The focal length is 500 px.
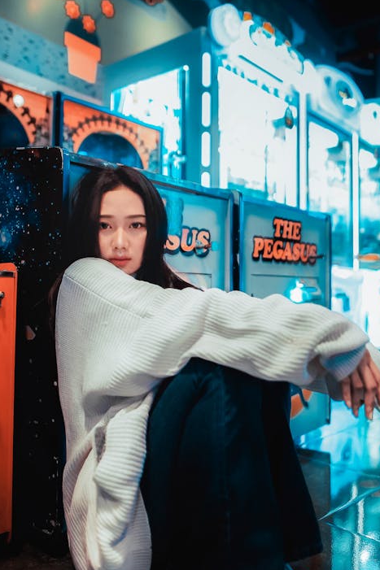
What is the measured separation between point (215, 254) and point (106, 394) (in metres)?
1.17

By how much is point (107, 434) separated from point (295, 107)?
427cm

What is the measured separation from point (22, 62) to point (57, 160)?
70.7 inches

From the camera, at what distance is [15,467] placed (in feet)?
5.23

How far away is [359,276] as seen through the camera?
518 centimetres

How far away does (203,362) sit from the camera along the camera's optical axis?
1.17 metres

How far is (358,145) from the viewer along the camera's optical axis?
19.2 feet

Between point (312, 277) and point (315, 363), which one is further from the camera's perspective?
point (312, 277)

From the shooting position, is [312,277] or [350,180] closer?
[312,277]

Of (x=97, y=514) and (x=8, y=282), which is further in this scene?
(x=8, y=282)

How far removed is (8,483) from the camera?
1.55 m

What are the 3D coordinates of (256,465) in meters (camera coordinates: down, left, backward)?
(0.40, -0.15, -1.14)

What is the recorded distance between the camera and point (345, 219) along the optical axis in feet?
19.2

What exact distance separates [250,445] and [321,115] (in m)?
4.62

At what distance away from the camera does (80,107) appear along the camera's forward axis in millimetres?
2785

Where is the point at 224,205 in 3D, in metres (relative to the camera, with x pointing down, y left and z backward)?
(-0.37, -0.16, -2.31)

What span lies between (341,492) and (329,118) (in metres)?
4.12

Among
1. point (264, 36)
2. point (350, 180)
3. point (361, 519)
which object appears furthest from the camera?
point (350, 180)

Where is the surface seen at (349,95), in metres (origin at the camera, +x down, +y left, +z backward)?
(-2.08, -1.75, -5.49)

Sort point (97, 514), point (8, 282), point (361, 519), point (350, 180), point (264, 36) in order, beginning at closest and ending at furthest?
point (97, 514), point (8, 282), point (361, 519), point (264, 36), point (350, 180)

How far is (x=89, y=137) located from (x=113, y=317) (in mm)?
1902

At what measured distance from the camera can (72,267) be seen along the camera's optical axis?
4.83ft

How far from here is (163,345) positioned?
1.15m
